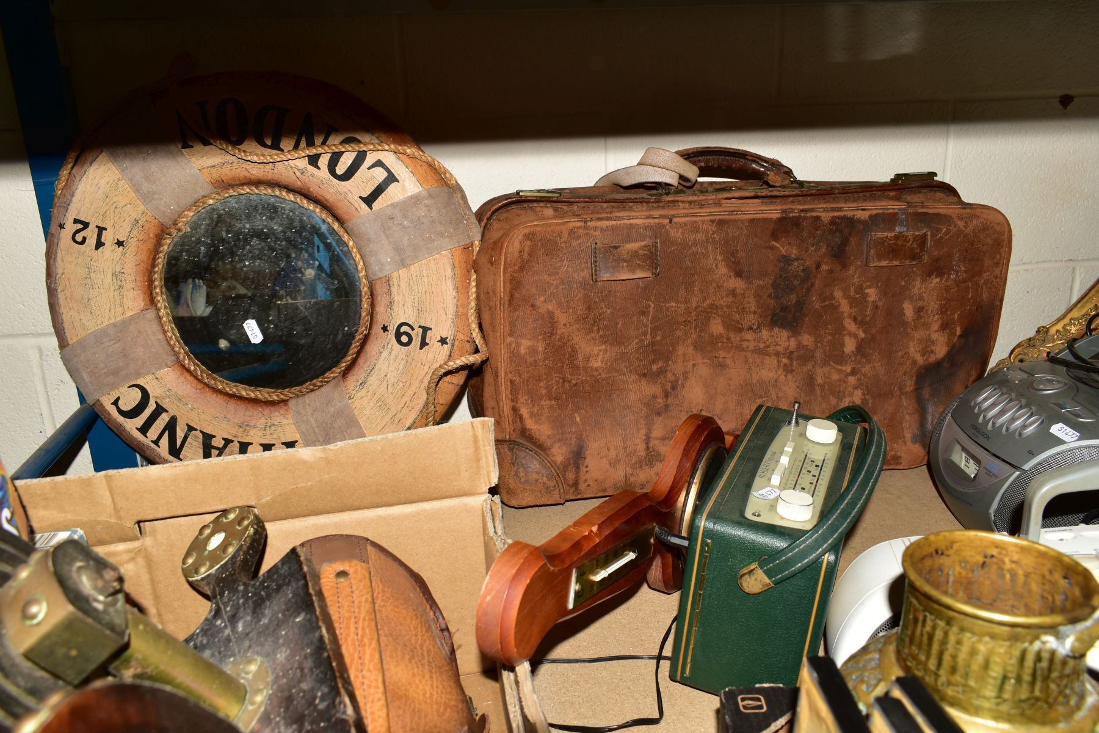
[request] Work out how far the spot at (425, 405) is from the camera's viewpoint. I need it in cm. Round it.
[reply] 111 centimetres
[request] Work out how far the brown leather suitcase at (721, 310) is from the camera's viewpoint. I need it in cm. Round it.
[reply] 107 centimetres
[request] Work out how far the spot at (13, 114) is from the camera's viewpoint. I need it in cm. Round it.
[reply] 111 centimetres
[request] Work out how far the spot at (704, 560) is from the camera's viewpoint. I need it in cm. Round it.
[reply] 80 centimetres
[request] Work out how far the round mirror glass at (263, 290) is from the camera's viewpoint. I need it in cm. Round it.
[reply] 106 centimetres
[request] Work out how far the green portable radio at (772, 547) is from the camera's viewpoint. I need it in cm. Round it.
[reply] 77 centimetres
